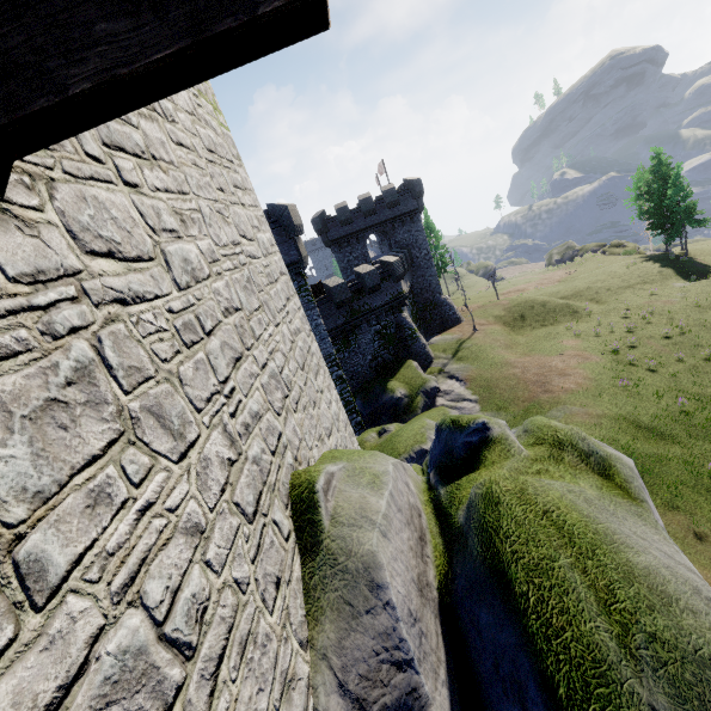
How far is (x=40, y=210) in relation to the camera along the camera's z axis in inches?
84.0

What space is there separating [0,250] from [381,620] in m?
4.13

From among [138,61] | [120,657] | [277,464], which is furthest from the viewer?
[277,464]

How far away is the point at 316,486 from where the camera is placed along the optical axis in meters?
4.15

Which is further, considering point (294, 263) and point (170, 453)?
point (294, 263)

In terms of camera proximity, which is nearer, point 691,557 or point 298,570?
point 298,570

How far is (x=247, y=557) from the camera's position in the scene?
2.96 metres

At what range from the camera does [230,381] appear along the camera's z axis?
145 inches

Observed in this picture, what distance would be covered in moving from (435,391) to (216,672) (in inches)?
1100

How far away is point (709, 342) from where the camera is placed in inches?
1053

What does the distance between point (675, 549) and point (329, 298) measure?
2693cm

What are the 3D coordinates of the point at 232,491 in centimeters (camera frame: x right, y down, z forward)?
(-97, 108, 306)

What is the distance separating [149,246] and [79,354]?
4.54 ft

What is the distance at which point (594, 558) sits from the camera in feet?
12.9

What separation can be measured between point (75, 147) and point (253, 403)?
253cm

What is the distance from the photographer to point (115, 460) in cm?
205

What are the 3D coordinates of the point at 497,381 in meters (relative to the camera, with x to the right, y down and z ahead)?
(10.56, 1.95, 28.05)

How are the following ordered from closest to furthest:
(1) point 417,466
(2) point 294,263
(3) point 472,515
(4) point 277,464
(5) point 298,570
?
(5) point 298,570 → (4) point 277,464 → (3) point 472,515 → (1) point 417,466 → (2) point 294,263

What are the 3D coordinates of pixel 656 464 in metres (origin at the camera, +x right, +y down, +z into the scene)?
(14.07, 5.08, 17.52)

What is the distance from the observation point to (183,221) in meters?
3.91

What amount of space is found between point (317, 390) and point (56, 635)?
5.67m

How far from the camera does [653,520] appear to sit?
17.5 ft

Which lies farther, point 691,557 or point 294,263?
point 294,263
